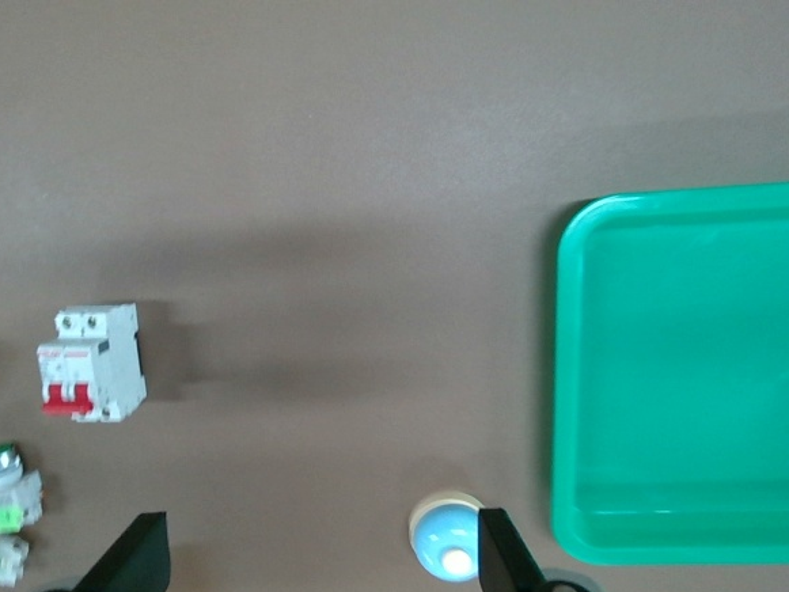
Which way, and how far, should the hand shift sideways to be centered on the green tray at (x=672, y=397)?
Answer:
0.240 metres to the right
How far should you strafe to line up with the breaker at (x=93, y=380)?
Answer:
0.156 metres to the left
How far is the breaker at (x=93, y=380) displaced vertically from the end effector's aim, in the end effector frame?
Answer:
0.006 metres up
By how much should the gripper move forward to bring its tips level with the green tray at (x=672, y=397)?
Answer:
0.209 metres
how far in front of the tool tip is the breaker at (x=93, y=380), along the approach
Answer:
0.173 metres
